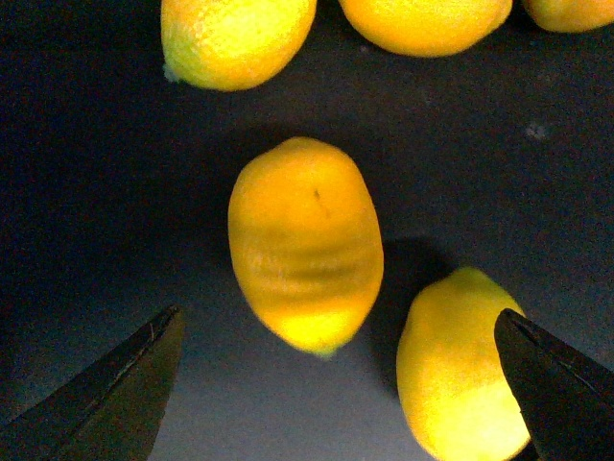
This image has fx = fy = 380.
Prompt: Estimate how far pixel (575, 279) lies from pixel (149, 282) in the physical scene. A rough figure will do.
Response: approx 20cm

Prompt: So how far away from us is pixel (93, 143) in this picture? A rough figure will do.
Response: It's about 19cm away.

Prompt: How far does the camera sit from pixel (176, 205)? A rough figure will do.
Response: Close to 19cm.

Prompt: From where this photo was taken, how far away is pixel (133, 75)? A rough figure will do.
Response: Maybe 20cm.

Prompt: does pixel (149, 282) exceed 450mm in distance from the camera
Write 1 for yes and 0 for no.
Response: 0

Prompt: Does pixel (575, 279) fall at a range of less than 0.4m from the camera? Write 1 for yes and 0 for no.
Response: 1

